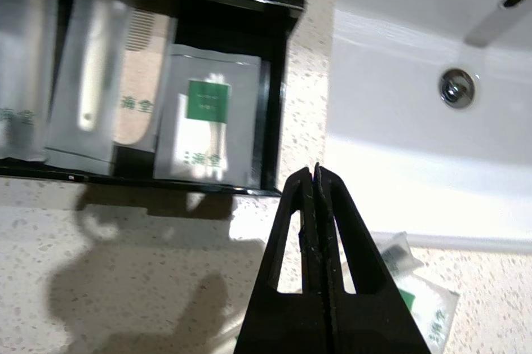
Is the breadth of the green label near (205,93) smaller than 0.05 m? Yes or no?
yes

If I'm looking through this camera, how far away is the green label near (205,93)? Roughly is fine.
0.27 m

